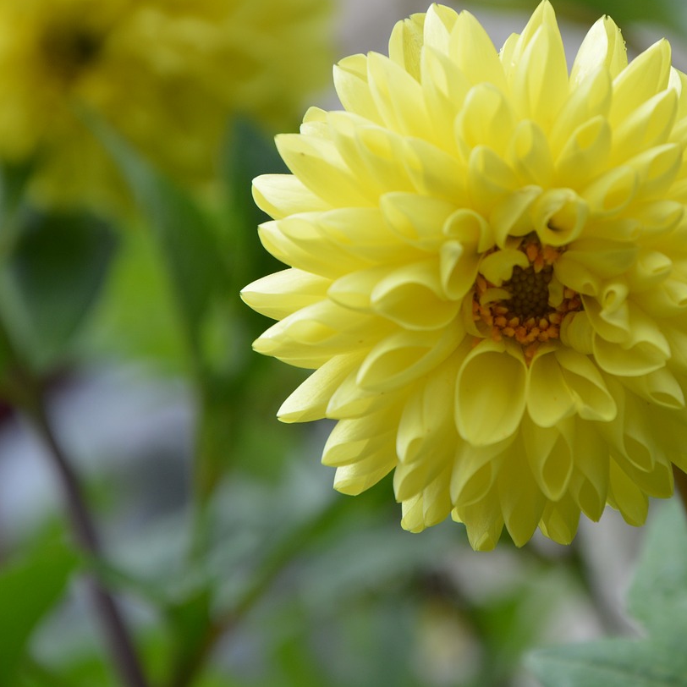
[request] The green leaf at pixel (x=174, y=233) — depth?
[reply] about 37.8 cm
[request] From where this photo was taken, how far away is the surface at (x=422, y=177)?
[reply] about 23.9 cm
[request] please estimate depth for the surface at (x=480, y=395)
[reply] about 25.0 cm
[request] I'm checking: the surface at (x=315, y=172) further than 10 cm from the camera?
[reply] yes
[request] Less than 50 cm from the camera: is that where the yellow dahlia flower at pixel (x=520, y=274) is?
[reply] yes
[request] For this image, determine the depth of the yellow petal at pixel (x=407, y=357).
[reply] about 24.9 cm
